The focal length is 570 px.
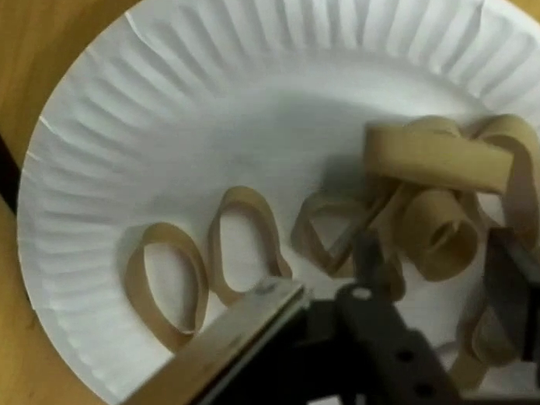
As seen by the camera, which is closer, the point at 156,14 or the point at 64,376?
the point at 156,14

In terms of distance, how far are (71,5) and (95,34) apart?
0.036ft

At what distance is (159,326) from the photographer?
240mm

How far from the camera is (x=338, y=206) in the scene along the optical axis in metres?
0.210

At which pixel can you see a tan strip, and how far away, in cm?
(437, 156), 17.5 cm

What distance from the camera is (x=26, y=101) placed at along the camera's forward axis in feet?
0.703

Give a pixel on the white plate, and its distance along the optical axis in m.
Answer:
(216, 114), 0.205 m

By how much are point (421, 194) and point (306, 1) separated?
0.238 ft

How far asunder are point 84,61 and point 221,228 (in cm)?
7.6

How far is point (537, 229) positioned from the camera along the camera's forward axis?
0.195 metres

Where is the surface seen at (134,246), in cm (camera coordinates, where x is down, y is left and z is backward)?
(1.7, 5.1, -22.8)

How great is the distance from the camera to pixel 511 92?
186 millimetres

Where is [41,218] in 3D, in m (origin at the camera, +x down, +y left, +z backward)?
(0.006, 0.081, -0.218)

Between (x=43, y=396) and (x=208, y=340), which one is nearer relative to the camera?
(x=208, y=340)

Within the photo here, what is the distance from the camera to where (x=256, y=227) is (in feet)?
0.730

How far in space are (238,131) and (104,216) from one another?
0.196 feet

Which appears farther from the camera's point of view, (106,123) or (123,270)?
(123,270)

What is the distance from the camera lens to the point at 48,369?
0.272 meters

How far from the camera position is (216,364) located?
10.4 cm
